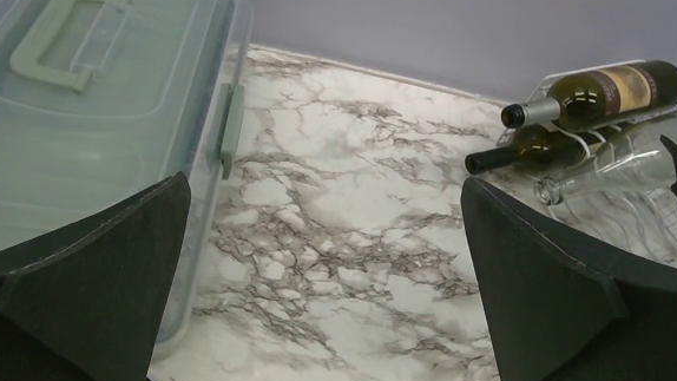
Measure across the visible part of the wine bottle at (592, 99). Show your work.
Physical span: about 6.8 cm
Edge pixels: (587, 71), (598, 125)
Span in the image = sqrt((598 - 587)^2 + (125 - 71)^2) = 55 px
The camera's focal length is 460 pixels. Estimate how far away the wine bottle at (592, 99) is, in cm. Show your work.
Depth = focal length * physical span / span in the image = 460 * 6.8 / 55 = 56.9 cm
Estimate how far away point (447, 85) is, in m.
0.766
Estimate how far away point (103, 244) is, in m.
0.098
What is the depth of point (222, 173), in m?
0.451
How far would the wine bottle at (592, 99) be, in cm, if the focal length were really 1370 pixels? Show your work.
Depth = focal length * physical span / span in the image = 1370 * 6.8 / 55 = 169.4 cm
